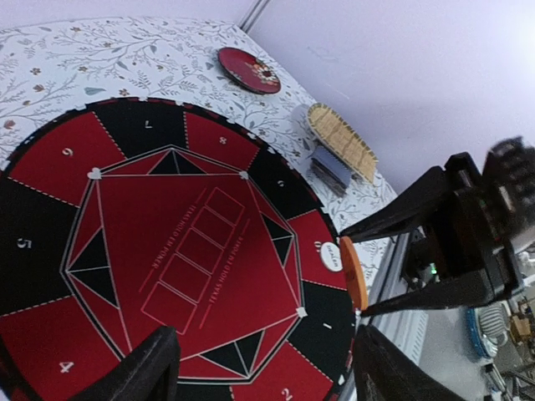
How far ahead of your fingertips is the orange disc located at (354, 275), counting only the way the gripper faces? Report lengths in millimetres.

56

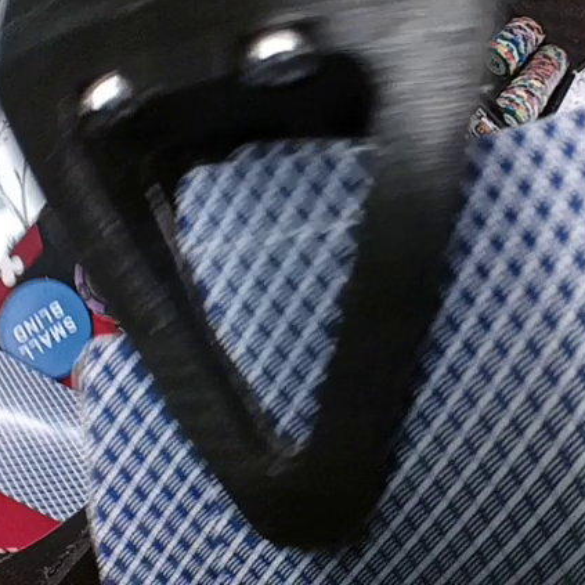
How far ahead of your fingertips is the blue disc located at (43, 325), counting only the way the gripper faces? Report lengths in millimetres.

91

